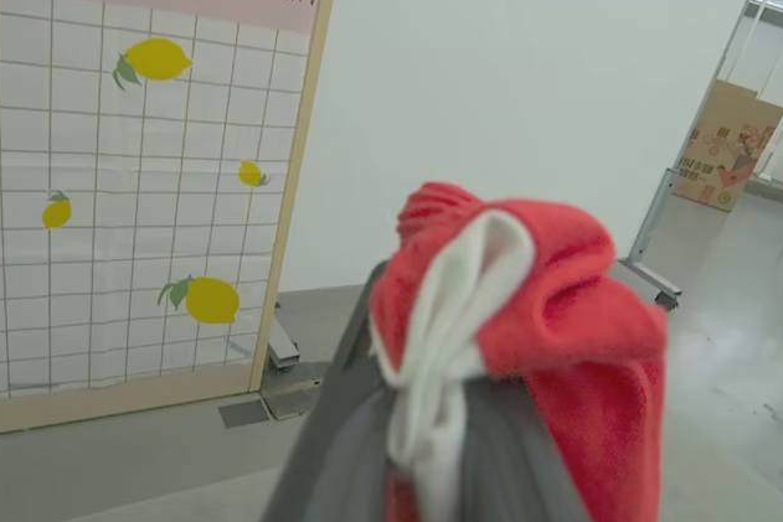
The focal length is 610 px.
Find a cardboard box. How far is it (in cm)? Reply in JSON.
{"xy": [738, 118], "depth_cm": 279.6}
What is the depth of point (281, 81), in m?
0.80
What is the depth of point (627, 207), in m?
1.76
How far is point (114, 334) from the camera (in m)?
0.86
